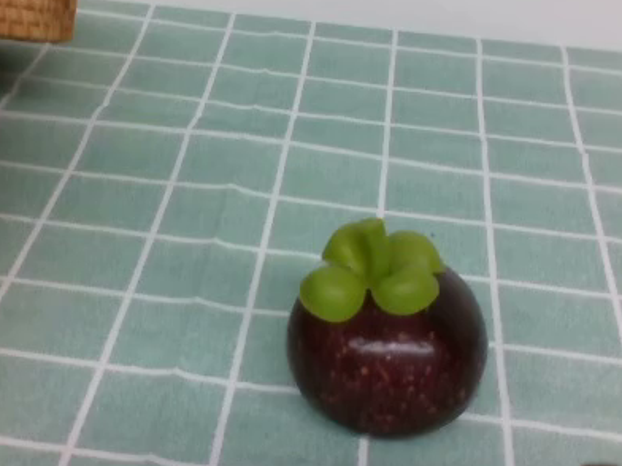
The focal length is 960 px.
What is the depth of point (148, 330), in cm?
36.0
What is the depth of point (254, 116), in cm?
48.7
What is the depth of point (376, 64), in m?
0.54
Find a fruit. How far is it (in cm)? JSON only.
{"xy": [386, 338], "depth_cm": 29.3}
